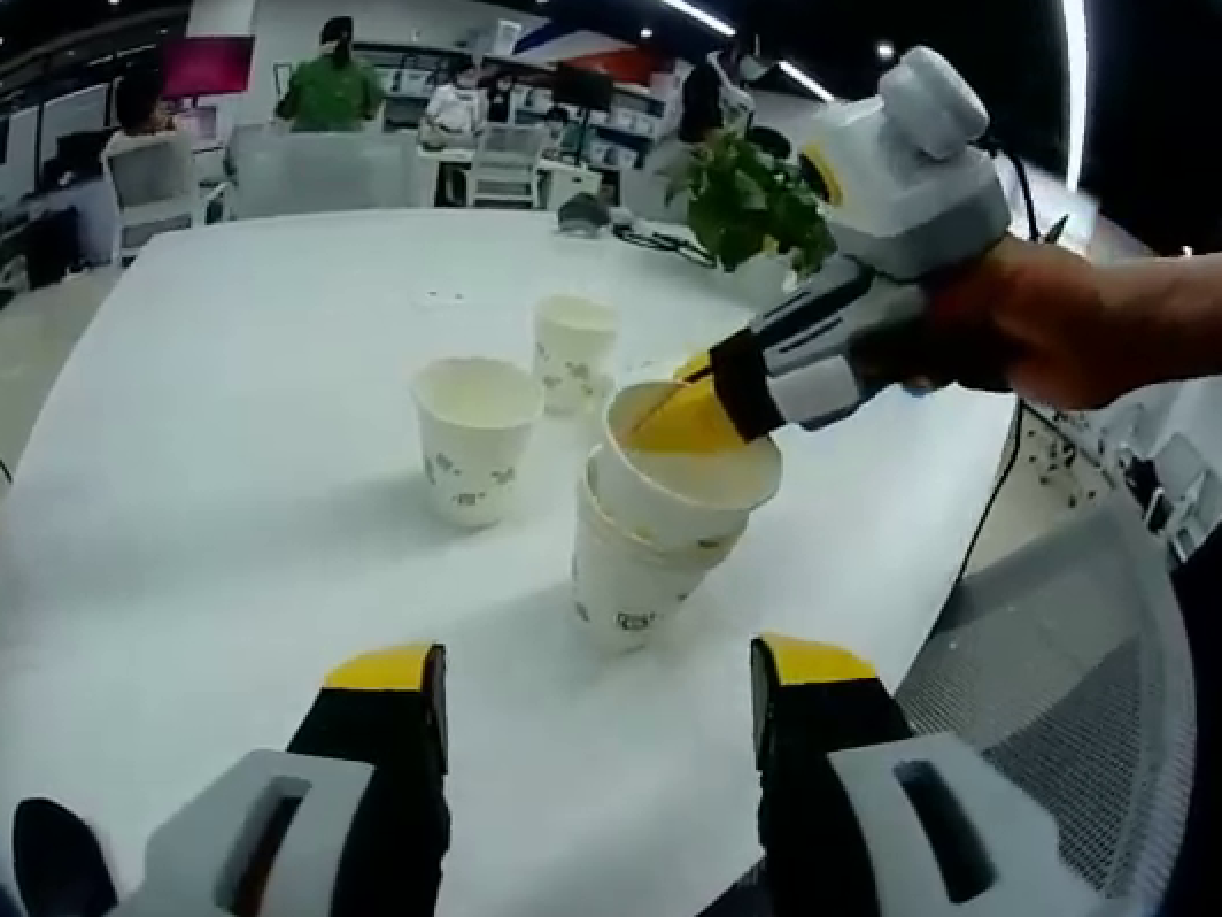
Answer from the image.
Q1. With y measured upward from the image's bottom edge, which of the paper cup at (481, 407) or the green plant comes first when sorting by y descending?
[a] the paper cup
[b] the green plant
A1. b

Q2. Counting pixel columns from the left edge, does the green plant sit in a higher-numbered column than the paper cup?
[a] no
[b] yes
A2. b

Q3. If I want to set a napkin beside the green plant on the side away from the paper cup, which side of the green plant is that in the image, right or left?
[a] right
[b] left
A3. a

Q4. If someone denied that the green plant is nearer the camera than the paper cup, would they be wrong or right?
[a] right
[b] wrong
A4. a

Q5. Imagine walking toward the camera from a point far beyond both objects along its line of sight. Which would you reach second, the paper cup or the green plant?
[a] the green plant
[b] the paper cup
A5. b

